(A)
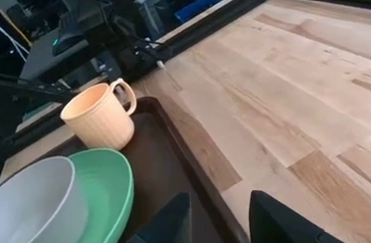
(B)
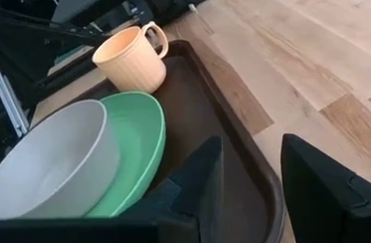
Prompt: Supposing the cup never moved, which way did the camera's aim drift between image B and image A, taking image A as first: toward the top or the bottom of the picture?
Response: The bottom.

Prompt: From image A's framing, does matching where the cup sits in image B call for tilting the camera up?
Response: No.

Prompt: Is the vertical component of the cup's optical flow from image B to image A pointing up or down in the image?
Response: Down.

